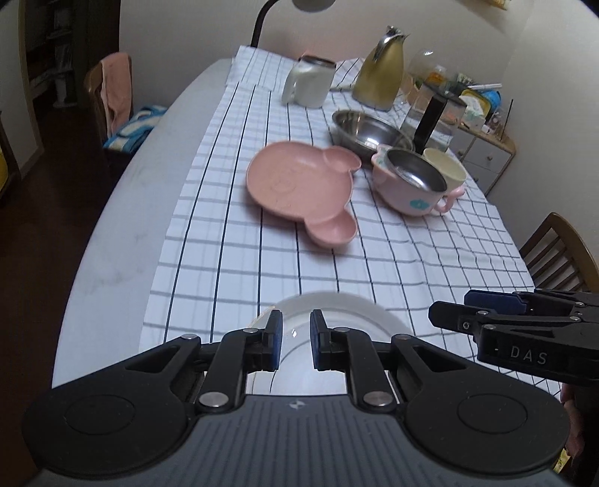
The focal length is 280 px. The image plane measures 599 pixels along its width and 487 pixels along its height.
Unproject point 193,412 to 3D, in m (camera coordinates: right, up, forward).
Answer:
(-0.024, -0.039, 0.055)

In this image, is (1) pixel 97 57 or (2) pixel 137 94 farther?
(1) pixel 97 57

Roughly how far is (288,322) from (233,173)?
0.268m

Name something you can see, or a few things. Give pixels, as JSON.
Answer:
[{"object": "wooden chair", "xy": [558, 251]}]

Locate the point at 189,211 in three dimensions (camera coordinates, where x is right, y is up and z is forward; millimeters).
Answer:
(-146, 52, 361)

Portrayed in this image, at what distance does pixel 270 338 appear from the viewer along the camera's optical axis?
10.4 centimetres

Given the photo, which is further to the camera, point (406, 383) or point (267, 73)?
point (267, 73)

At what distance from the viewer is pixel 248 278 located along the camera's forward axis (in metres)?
0.317

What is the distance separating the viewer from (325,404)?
58mm

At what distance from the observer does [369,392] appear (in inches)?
2.42

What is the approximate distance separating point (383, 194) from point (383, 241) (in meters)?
0.092

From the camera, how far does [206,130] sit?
50.0 cm

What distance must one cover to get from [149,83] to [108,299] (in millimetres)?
1175

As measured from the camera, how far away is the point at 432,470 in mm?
35

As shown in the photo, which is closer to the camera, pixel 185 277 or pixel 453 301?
pixel 185 277

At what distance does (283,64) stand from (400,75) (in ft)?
1.270

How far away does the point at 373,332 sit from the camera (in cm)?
28.5

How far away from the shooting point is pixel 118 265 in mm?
286
